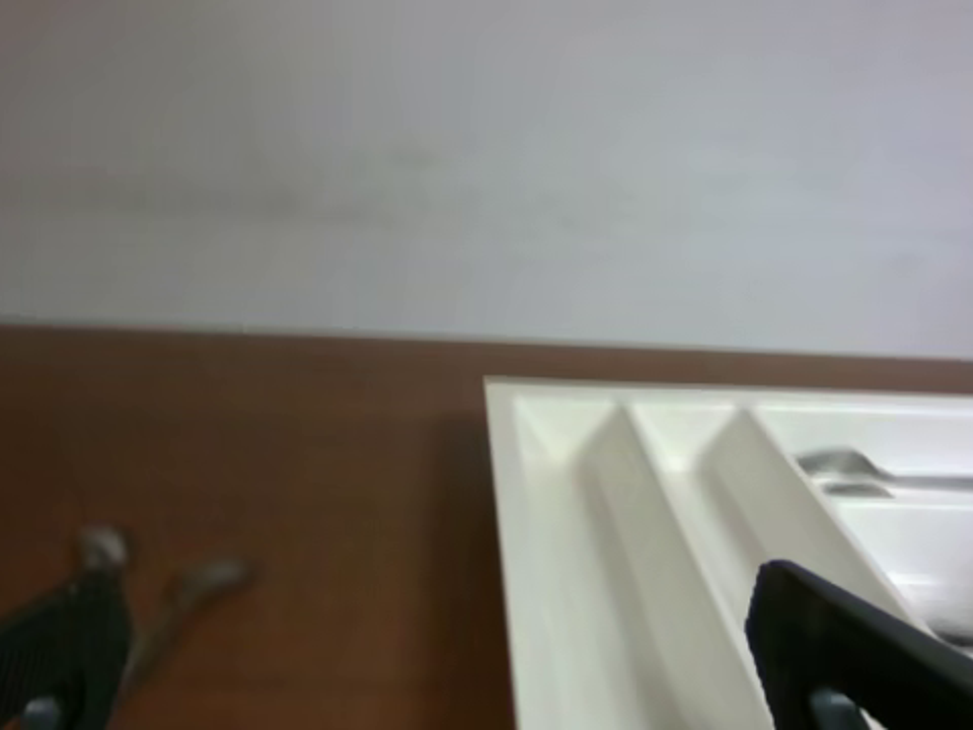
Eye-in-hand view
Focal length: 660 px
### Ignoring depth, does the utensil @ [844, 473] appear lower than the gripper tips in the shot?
no

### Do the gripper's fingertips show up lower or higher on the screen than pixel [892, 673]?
higher

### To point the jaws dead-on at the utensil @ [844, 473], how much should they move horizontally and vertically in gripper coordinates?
right: 268 mm and down: 184 mm

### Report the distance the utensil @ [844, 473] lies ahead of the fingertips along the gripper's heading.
roughly 291 mm

